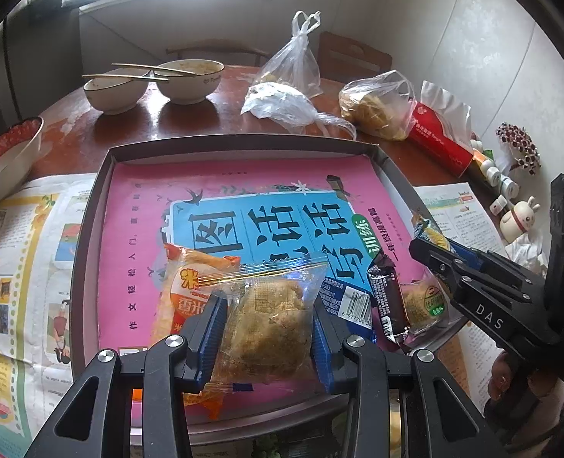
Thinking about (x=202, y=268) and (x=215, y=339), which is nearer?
(x=215, y=339)

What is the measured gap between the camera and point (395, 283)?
152 millimetres

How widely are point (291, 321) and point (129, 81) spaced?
0.351m

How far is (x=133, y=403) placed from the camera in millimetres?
89

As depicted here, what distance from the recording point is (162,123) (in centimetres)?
27.2

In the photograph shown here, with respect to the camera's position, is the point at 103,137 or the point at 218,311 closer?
the point at 218,311

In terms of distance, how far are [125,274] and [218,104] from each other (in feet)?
1.000

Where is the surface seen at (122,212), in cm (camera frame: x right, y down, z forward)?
(-12.8, -1.4, 15.9)

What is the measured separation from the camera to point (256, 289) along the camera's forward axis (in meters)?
0.100

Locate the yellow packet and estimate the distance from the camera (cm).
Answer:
[432,233], 16.4 cm

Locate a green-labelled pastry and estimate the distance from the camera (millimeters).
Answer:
(426, 303), 150 millimeters

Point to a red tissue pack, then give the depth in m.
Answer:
(441, 136), 0.375 m

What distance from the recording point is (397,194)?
247mm

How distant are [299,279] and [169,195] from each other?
0.137 meters

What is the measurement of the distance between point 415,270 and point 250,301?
0.178 metres

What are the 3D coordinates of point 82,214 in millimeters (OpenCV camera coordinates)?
(-182, -15, 161)

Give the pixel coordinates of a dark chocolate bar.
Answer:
(387,303)

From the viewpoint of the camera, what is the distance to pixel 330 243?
19.5cm

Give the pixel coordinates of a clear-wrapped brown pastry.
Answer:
(264,337)

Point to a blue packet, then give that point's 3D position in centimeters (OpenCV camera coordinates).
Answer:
(349, 303), at (4.2, 4.6, 13.9)

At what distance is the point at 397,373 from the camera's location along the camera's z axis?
62 mm

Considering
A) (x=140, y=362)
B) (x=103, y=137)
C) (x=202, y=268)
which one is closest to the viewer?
(x=140, y=362)

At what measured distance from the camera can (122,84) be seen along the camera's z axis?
0.731ft
